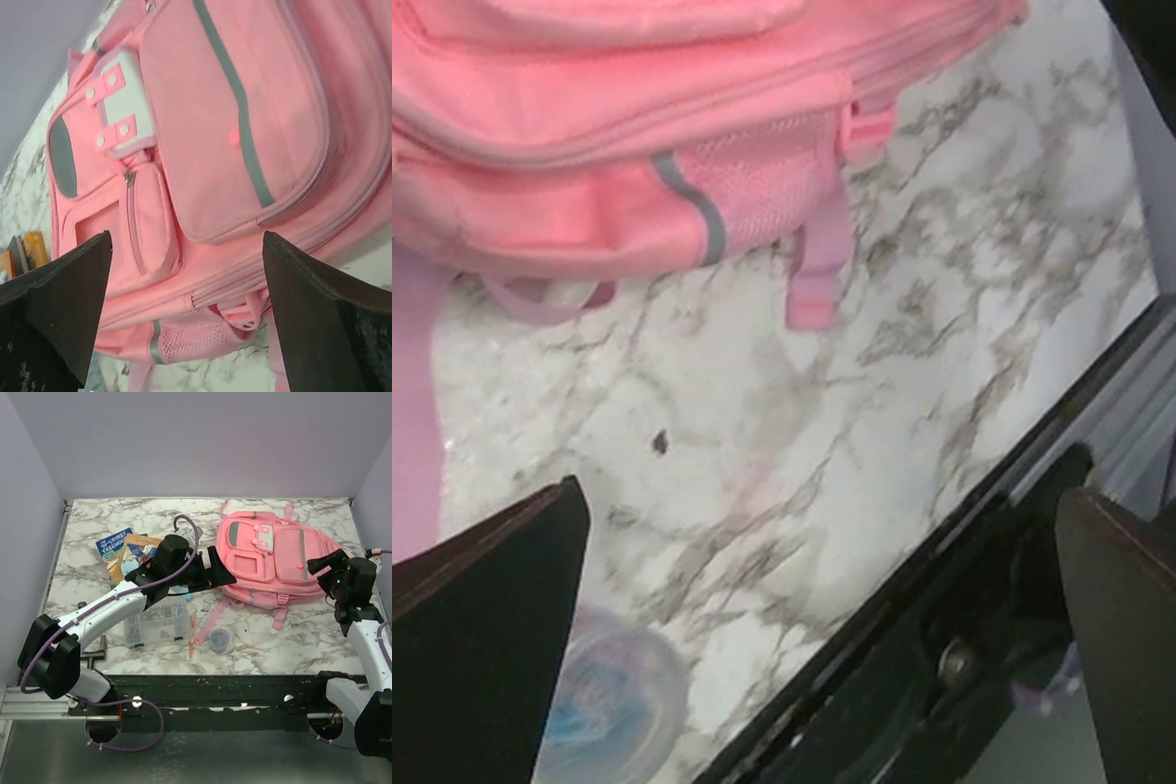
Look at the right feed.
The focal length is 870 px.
The small round container at (612,723): how far in front of the fingers, along the direction the hand points?
17 mm
Could you tell me how far to the left or right the small round container at (612,723) is from the fingers?
74 mm to the left
